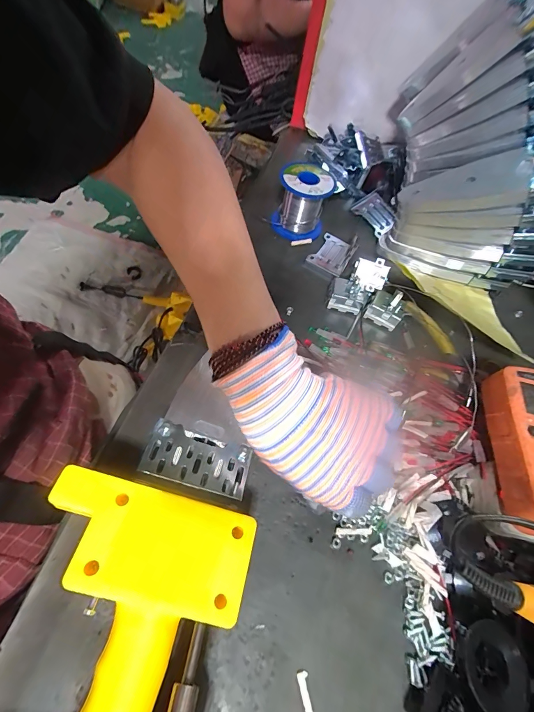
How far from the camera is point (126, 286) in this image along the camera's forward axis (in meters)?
1.26

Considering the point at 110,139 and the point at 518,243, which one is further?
the point at 518,243

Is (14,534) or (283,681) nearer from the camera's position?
(283,681)

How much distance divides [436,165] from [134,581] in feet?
1.63

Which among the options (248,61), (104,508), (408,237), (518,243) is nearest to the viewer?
(104,508)

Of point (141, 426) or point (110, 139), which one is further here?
point (141, 426)

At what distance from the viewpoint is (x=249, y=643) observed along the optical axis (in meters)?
0.22

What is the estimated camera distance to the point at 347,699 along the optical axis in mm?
212

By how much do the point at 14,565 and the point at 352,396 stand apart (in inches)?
12.77

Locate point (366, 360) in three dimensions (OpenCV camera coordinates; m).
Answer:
(0.097, 0.004, 0.320)

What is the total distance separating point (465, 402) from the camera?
1.040ft

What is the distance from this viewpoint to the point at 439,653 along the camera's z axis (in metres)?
0.23

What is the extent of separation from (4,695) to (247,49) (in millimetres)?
1155

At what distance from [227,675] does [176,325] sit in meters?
0.96

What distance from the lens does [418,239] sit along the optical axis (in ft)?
1.26

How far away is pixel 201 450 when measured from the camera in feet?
0.81

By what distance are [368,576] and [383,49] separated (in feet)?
2.73

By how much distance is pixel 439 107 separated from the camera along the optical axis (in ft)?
1.15

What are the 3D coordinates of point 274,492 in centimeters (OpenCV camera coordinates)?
(0.6, 11.1, 26.5)

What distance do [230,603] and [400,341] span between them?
0.29 meters

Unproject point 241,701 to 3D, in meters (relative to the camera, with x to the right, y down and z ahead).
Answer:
(-0.016, 0.218, 0.206)

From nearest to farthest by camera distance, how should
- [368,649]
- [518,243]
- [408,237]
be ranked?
[368,649]
[518,243]
[408,237]

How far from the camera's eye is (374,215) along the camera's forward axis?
450mm
